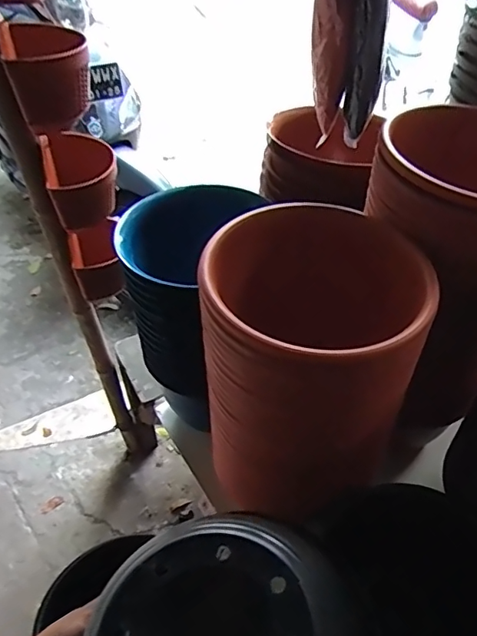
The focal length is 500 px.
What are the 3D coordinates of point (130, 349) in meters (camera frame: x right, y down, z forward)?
(-0.265, 0.091, 1.337)

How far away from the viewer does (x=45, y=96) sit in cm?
82.1

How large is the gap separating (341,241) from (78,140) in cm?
55.5

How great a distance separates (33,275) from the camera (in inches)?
88.19

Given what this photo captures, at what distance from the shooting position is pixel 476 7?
844 millimetres

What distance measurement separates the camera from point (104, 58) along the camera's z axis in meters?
1.823

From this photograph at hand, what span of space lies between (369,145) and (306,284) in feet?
0.820

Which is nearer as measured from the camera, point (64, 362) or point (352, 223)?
point (352, 223)

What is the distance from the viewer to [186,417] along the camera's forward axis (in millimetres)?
1090

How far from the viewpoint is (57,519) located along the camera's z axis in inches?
57.30

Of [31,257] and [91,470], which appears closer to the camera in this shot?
[91,470]

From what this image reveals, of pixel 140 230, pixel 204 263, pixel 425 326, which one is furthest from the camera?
pixel 140 230

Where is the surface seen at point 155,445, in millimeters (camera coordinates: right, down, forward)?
(-259, 424, 1641)

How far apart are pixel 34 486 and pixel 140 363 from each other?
0.580 metres

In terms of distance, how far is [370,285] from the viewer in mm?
702

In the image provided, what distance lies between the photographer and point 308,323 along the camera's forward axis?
2.341ft

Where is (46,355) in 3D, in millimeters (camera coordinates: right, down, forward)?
(-676, 151, 1929)

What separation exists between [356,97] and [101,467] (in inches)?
51.31

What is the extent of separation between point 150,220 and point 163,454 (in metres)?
0.922

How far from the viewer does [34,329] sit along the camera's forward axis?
2.033 meters

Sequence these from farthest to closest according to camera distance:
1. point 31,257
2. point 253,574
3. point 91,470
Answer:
point 31,257 → point 91,470 → point 253,574

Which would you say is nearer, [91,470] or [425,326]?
[425,326]

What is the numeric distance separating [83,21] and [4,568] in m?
1.578
